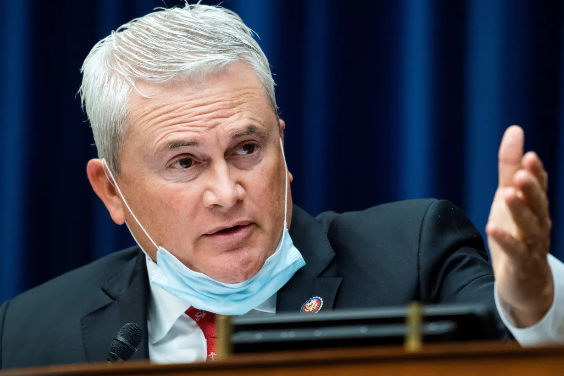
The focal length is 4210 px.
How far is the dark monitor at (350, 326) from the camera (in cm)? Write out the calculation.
Edges: (231, 334), (496, 321)
Real span across the line of sight ≈ 22.8 cm
Span in pixels = √((496 - 231)² + (334 - 321)²) = 265 px
Depth = focal length · real span / span in pixels = 4210 · 22.8 / 265 = 362.2 cm
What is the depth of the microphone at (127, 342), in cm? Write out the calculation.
Edges: (135, 323), (116, 362)
Real span across the line of sight ≈ 3.9 cm
Span in pixels = √((135 - 116)² + (362 - 323)²) = 43 px
Depth = focal length · real span / span in pixels = 4210 · 3.9 / 43 = 381.8 cm
